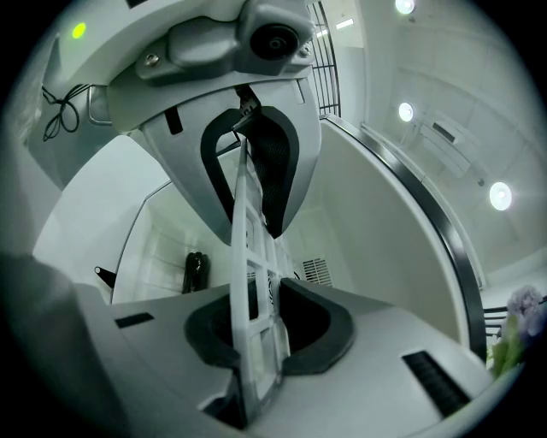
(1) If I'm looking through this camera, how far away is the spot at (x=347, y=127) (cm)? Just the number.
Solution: 13.6
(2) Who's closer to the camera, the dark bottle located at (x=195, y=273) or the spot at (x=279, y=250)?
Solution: spot at (x=279, y=250)
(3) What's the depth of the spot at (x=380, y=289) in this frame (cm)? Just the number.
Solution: 11.4
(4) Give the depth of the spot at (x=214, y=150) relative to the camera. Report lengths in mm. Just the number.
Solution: 72
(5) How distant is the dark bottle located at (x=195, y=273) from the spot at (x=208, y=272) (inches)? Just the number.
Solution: 1.8
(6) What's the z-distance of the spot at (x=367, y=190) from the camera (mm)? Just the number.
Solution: 114
